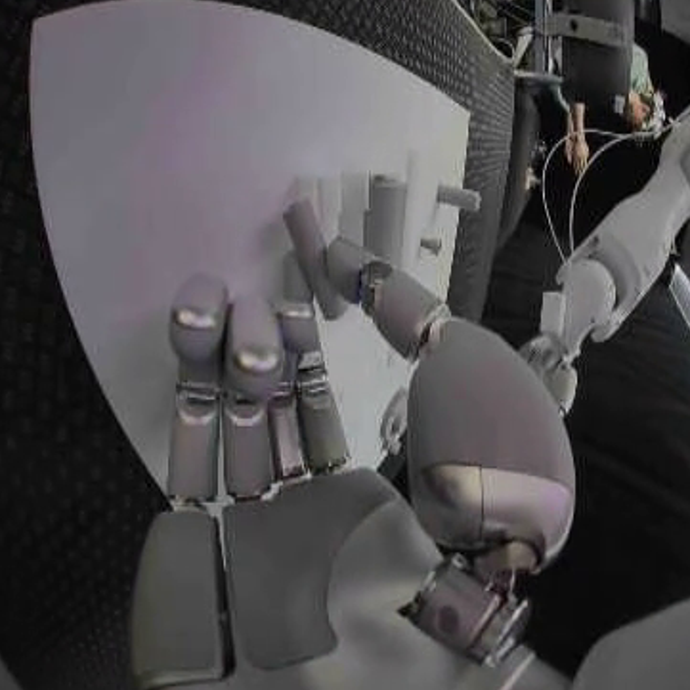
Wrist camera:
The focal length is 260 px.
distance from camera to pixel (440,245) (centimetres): 22.3
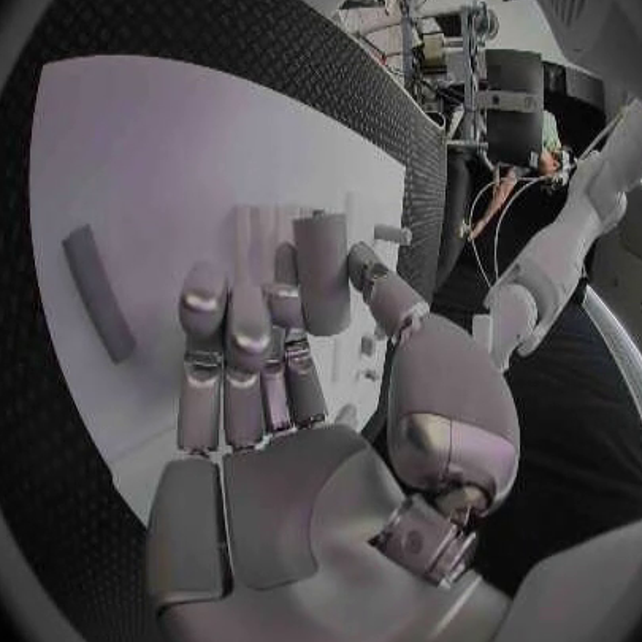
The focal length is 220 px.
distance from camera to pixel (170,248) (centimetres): 9.4
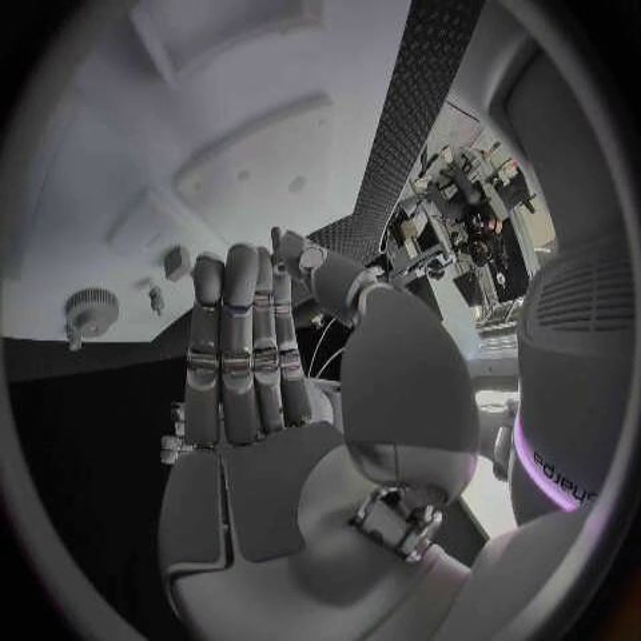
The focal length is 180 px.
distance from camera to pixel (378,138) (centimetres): 13.3
